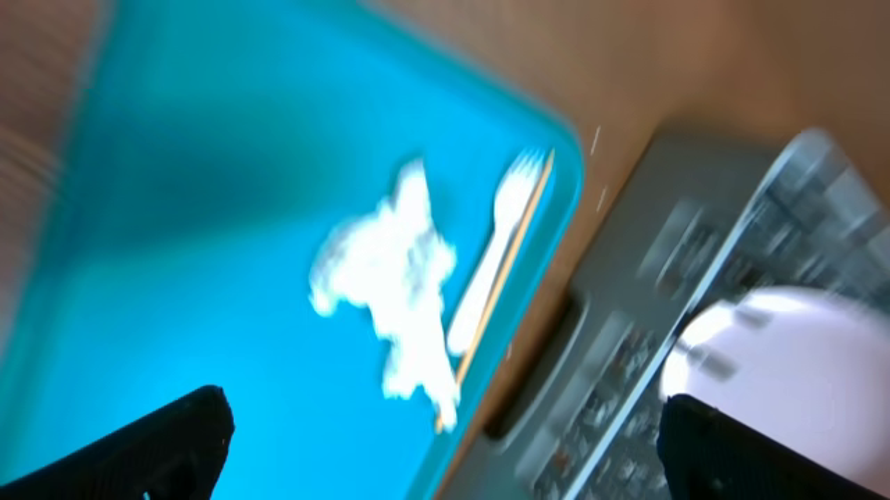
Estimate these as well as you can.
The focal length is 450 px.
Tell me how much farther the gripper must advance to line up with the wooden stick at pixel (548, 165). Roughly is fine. The fingertips would draw even with the wooden stick at pixel (548, 165) after a forward move of 28 cm.
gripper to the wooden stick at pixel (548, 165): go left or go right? Relative to the end effector, the wooden stick at pixel (548, 165) falls on the right.
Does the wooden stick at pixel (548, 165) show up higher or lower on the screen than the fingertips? In the image, the wooden stick at pixel (548, 165) appears higher than the fingertips.
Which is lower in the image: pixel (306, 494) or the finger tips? Pixel (306, 494) is lower in the image.
